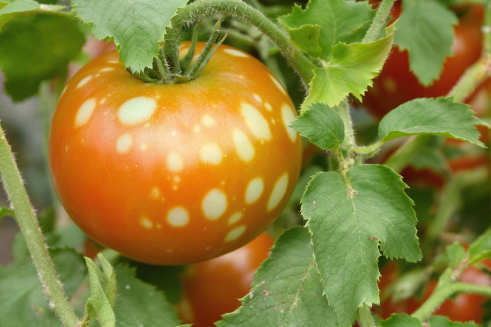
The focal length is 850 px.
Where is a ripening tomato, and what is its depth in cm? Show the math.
Location: (175, 156)
Opposite edges: (51, 164), (301, 150)
Size in pixels = sqrt((301 - 51)^2 + (164 - 150)^2) = 250 px
Actual size ≈ 7.5 cm
Depth = focal length * actual size / size in pixels = 850 * 7.5 / 250 = 25.5 cm
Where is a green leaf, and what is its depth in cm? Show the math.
Location: (431, 120)
Opposite edges: (381, 120), (484, 124)
Size in pixels = sqrt((484 - 381)^2 + (124 - 120)^2) = 103 px
Actual size ≈ 3.2 cm
Depth = focal length * actual size / size in pixels = 850 * 3.2 / 103 = 26.4 cm
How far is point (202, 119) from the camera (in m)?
0.25
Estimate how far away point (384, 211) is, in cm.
25.2
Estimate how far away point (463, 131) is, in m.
0.26
